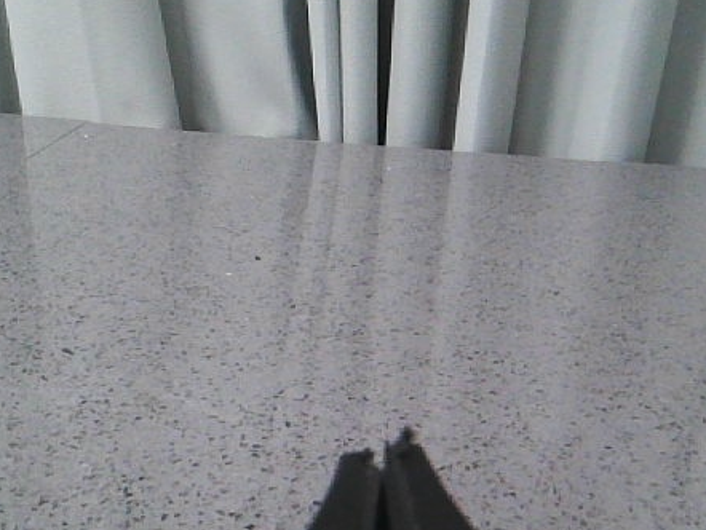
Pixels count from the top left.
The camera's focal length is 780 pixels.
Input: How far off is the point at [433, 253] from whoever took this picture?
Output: around 43.9cm
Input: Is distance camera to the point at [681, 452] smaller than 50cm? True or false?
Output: true
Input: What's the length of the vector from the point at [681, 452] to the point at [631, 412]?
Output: around 2.6cm
